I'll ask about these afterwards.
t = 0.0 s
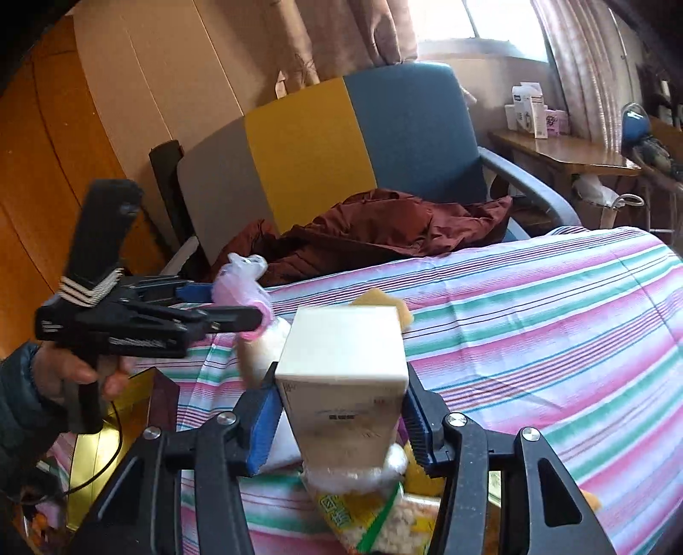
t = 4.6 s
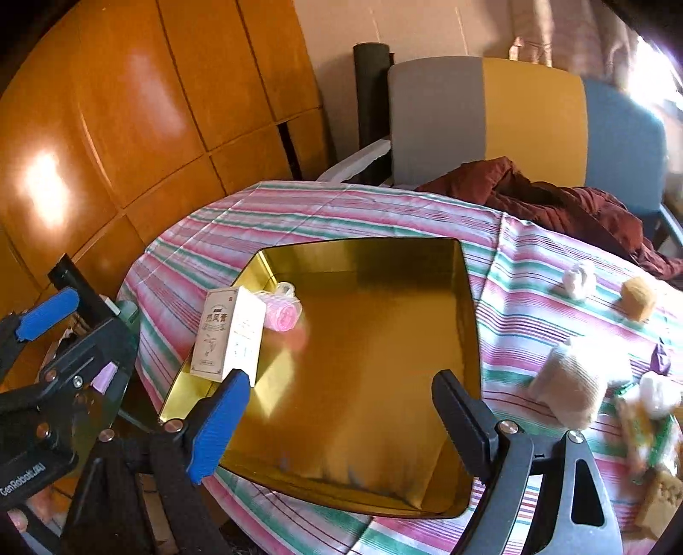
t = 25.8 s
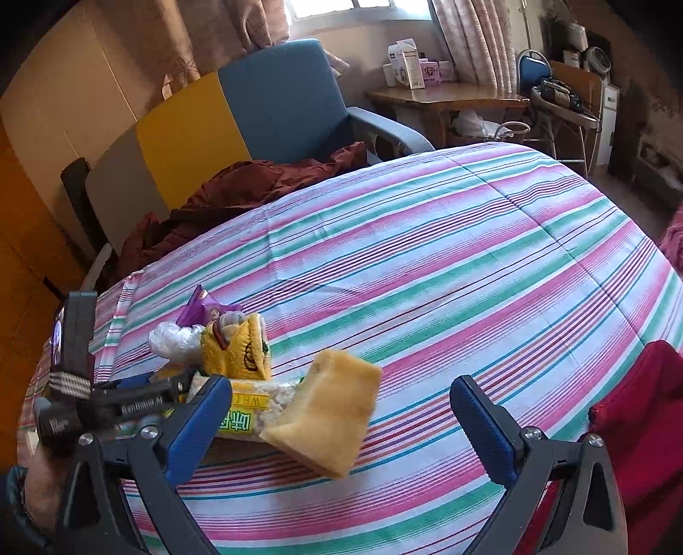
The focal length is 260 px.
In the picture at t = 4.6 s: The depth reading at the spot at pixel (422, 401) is 21.5 cm.
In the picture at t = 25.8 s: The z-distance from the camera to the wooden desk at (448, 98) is 61.0 cm.
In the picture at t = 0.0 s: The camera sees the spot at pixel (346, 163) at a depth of 76.0 cm.
